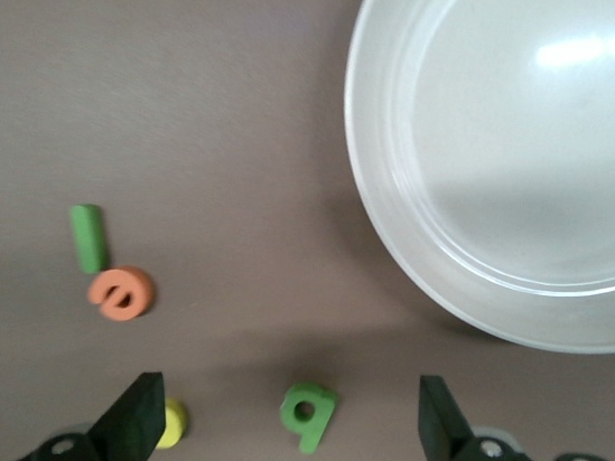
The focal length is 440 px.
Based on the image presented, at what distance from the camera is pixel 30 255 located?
21.6cm

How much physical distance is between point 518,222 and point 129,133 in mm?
178

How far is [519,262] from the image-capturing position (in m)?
0.187

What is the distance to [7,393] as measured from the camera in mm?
231

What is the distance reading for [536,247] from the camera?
18.5 cm

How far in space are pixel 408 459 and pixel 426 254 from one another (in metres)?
0.111

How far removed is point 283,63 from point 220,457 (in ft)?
0.646

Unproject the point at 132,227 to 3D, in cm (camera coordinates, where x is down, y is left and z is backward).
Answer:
(-0.1, 8.3, -20.8)

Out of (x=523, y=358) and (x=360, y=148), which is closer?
(x=360, y=148)

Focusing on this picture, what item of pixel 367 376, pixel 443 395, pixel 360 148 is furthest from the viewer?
pixel 367 376

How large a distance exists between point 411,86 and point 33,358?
0.746 ft

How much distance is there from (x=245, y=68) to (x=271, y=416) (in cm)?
16.7

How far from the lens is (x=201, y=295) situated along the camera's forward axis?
210 millimetres

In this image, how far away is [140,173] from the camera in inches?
8.00

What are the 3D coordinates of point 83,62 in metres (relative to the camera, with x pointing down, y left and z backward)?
(-0.076, 0.101, -0.197)

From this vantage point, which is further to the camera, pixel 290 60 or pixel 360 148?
pixel 290 60

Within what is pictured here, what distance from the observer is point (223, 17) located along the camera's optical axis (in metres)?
0.188

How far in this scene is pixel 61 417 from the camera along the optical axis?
23.0 cm

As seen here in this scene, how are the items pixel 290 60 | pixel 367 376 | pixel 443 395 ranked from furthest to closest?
pixel 367 376 → pixel 290 60 → pixel 443 395

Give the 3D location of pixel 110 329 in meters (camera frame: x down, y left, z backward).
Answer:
(0.049, 0.098, -0.218)

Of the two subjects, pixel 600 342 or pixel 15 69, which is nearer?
pixel 600 342

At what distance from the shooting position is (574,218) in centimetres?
18.2

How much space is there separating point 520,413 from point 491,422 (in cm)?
1.5
